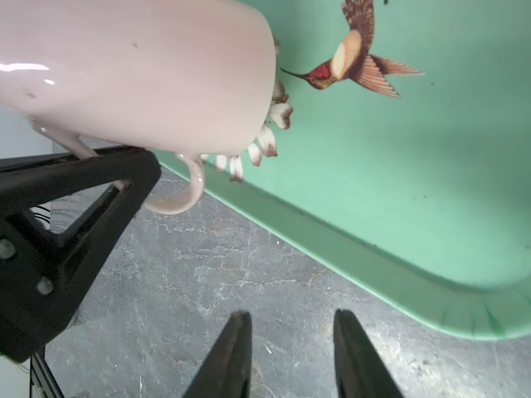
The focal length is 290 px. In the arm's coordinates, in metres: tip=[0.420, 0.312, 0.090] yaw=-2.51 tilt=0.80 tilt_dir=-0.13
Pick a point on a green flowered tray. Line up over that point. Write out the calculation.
Green flowered tray: pixel (472, 170)
Where the gripper would land: (366, 277)
Offset right in the picture: about 0.045 m
Offset up in the picture: about 0.048 m
Picture right, in the arm's axes = (cos(yaw), sin(yaw)) = (cos(-2.51), sin(-2.51)) = (-0.807, -0.590)
Picture up, in the arm's axes = (-sin(yaw), cos(yaw)) = (0.590, -0.807)
Move = offset right * picture right + offset up * picture up = 0.045 * (-0.807, -0.590) + 0.048 * (0.590, -0.807) = (-0.008, -0.065) m
Goal = tip + move = (0.420, 0.312) + (-0.008, -0.065) = (0.412, 0.247) m
Length of the move = sqrt((-0.008)^2 + (-0.065)^2) = 0.065 m
Lined up before the move (within 0.02 m)? 0.065 >= 0.02, so no
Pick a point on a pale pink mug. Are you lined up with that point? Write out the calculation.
Pale pink mug: pixel (126, 60)
Where the gripper would land: (366, 277)
Offset right in the picture: about -0.058 m
Offset up in the picture: about 0.085 m
Picture right, in the arm's axes = (cos(yaw), sin(yaw)) = (cos(-2.51), sin(-2.51)) = (-0.807, -0.590)
Picture up, in the arm's axes = (-sin(yaw), cos(yaw)) = (0.590, -0.807)
Move = offset right * picture right + offset up * picture up = -0.058 * (-0.807, -0.590) + 0.085 * (0.590, -0.807) = (0.097, -0.034) m
Goal = tip + move = (0.420, 0.312) + (0.097, -0.034) = (0.517, 0.278) m
Length of the move = sqrt(0.097^2 + (-0.034)^2) = 0.103 m
Lined up (within 0.02 m)? 0.103 >= 0.02, so no
